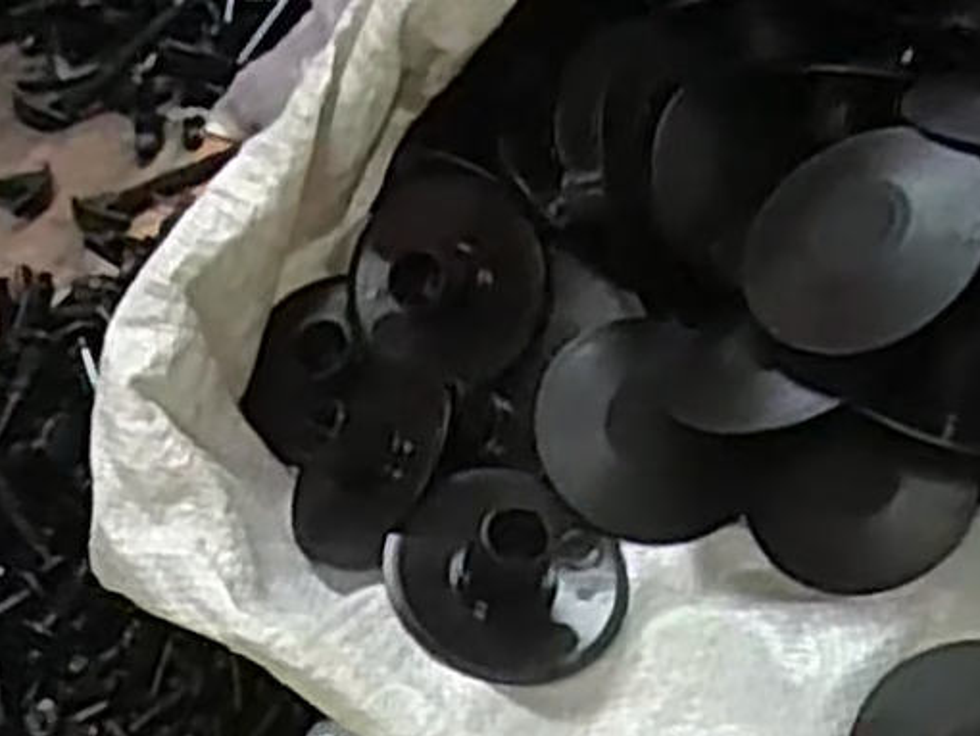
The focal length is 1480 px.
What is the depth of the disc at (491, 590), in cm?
43.3
